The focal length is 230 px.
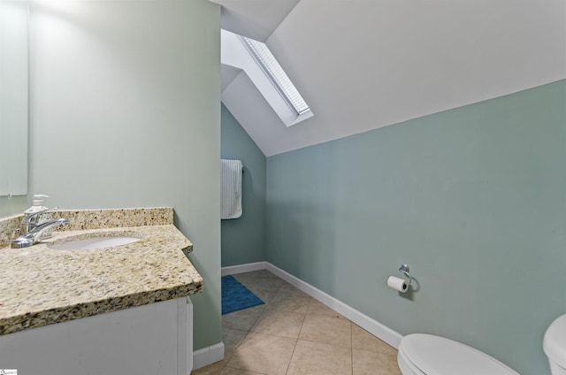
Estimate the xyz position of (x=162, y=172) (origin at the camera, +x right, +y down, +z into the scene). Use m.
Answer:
(-0.73, -0.09, 1.42)

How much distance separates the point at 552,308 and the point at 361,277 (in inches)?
42.3

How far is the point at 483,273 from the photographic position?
123cm

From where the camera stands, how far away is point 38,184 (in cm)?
116

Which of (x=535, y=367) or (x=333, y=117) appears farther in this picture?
(x=333, y=117)

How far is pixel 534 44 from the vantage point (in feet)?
3.21

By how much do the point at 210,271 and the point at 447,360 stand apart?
1320mm

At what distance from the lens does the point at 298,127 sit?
8.14 ft

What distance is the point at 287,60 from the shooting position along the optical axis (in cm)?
189

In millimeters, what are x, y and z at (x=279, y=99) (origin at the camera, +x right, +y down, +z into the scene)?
(-34, -954, 2535)

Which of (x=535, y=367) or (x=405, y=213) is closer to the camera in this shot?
(x=535, y=367)

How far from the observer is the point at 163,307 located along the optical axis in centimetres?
52

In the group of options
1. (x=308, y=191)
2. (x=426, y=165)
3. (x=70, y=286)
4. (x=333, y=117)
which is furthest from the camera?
(x=308, y=191)

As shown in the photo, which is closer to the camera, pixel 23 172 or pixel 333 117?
pixel 23 172

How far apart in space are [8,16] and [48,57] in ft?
0.61

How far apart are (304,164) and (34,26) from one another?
7.04ft

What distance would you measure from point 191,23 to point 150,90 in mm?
525

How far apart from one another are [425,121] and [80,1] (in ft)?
6.84

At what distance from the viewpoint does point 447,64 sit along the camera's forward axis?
4.01 feet

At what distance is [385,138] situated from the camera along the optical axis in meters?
1.75

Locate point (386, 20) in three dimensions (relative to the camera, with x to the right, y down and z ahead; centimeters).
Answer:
(56, -90, 126)

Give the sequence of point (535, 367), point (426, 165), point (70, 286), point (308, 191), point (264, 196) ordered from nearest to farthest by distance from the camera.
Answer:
point (70, 286), point (535, 367), point (426, 165), point (308, 191), point (264, 196)

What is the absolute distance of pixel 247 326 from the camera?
1921 mm
